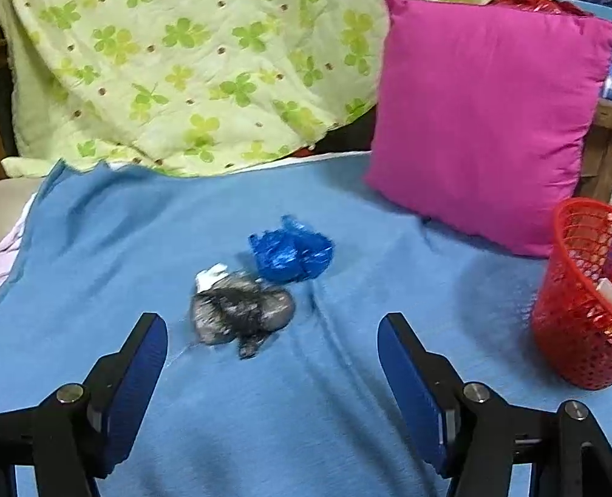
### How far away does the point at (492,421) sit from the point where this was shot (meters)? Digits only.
0.070

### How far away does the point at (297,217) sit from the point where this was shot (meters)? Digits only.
0.631

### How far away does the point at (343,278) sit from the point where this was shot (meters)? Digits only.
0.485

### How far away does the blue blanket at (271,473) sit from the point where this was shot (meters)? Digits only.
0.282

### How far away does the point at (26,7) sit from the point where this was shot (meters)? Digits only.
0.627

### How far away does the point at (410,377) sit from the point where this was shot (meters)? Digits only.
0.092

